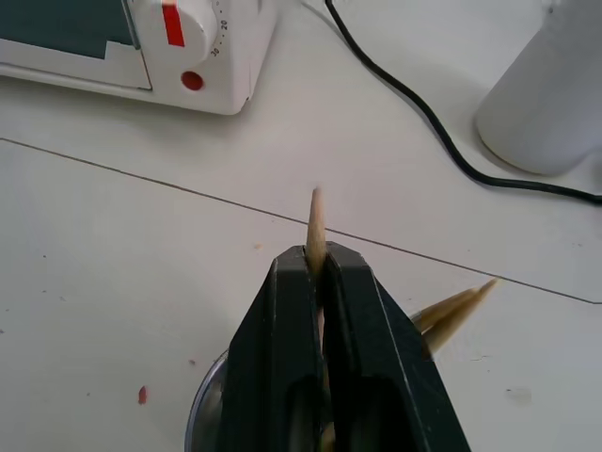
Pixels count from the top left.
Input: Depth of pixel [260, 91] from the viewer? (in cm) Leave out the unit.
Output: 28
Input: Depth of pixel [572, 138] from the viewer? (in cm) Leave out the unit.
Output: 23
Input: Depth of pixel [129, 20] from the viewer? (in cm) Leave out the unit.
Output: 19
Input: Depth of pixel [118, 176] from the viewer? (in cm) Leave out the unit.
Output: 24
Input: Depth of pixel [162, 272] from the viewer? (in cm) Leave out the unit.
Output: 21
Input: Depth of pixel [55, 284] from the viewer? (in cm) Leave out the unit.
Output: 20
